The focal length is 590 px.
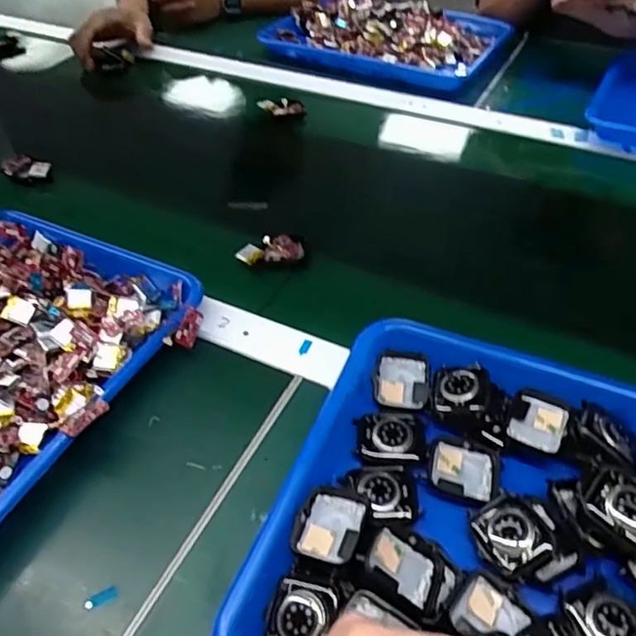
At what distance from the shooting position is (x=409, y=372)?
405 millimetres

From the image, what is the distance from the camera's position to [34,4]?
1.23 m

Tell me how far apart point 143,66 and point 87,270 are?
0.55 meters

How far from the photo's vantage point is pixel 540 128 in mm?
697

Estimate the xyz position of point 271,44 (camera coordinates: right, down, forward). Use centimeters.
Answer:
(-6.9, -40.8, 86.4)

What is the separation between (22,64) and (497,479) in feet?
3.41

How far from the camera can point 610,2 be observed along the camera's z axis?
70.5 cm

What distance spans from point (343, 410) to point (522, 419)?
11.3 cm

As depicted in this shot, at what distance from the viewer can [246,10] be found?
1009mm

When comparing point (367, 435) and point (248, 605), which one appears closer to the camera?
point (248, 605)

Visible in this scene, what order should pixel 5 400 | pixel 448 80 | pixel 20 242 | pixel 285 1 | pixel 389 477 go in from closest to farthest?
pixel 389 477
pixel 5 400
pixel 20 242
pixel 448 80
pixel 285 1

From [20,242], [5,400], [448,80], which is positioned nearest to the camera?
[5,400]

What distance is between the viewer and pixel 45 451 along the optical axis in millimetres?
371

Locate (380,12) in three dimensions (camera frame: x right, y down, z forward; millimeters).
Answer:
(98, -475, 900)

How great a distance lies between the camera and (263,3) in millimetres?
1013

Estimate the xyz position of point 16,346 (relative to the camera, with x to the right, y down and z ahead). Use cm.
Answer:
(-22.2, 2.1, 43.3)

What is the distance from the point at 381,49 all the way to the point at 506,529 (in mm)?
724

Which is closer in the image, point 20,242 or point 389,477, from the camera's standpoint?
point 389,477

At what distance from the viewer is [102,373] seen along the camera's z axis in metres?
0.41

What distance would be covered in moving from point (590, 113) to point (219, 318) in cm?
49.5

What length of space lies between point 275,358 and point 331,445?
10.7 cm

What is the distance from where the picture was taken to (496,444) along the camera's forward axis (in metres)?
0.36

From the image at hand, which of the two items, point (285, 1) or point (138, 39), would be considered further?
point (285, 1)
